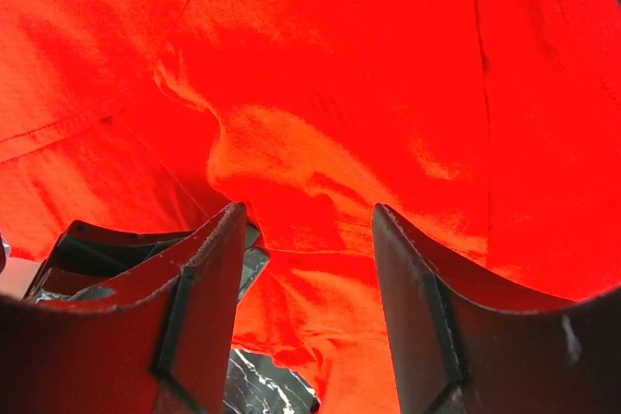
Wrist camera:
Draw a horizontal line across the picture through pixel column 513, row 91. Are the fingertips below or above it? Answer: below
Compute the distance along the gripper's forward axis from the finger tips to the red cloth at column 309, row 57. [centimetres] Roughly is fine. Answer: 9
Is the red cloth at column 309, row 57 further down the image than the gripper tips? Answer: no
